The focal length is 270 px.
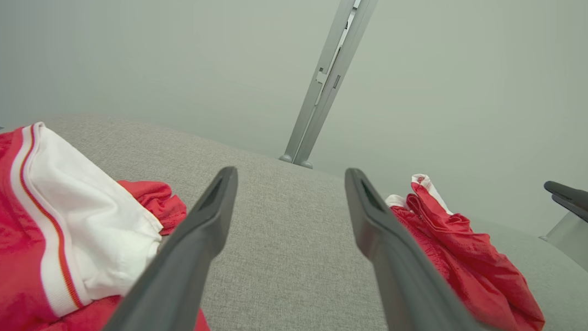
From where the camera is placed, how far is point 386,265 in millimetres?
70

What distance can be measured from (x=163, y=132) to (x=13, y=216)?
0.869ft

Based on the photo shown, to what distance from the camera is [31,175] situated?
0.17 metres

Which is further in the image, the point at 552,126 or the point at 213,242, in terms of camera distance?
the point at 552,126

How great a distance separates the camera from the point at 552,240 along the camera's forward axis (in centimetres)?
99.0

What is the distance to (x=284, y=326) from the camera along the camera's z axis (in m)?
0.21

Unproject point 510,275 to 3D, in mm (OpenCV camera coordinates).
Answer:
(228, 116, 286)

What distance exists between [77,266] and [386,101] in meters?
0.73

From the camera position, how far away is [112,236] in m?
0.15

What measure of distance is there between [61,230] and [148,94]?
2.014 ft

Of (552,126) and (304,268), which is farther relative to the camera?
(552,126)

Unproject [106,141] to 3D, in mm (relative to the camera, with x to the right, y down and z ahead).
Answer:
(-250, -32, 344)

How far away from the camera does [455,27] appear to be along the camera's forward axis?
65.3 cm

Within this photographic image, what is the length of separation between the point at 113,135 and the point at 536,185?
45.95 inches

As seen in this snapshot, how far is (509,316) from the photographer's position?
27.1 cm

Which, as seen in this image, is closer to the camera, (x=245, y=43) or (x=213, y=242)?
(x=213, y=242)

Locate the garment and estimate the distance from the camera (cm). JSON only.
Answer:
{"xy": [469, 269], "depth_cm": 29.4}

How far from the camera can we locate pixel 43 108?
68.8cm
